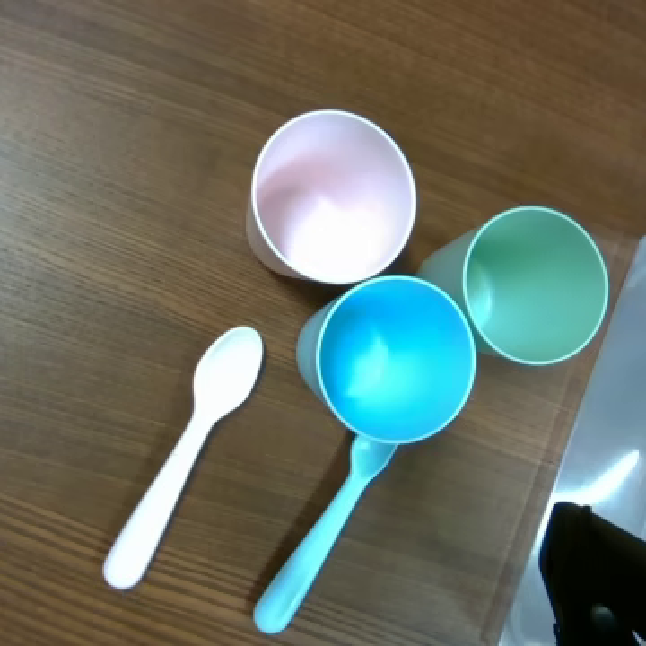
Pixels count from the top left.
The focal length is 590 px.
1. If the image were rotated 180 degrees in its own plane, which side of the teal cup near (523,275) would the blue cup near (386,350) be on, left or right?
Right.
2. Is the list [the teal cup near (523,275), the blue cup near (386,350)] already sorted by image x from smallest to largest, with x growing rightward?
No.
